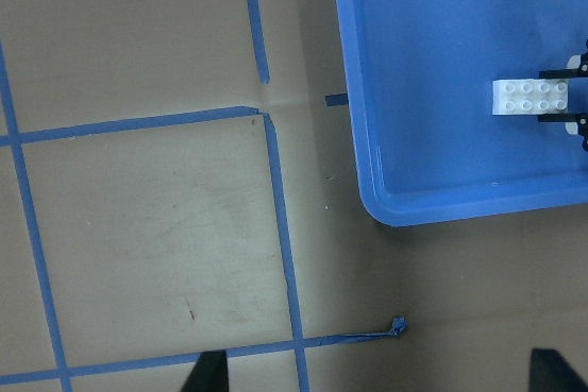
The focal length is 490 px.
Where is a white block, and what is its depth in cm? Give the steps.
Pixel: (516, 96)
Opposite edges: (493, 96), (567, 96)
Apparent span = 567 − 493 = 74 px
Physical span ≈ 6.7 cm
Distance from the camera = focal length × physical span / apparent span = 490 × 6.7 / 74 = 44.4 cm
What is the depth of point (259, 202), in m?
0.48
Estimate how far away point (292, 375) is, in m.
0.51
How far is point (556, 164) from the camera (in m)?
0.48
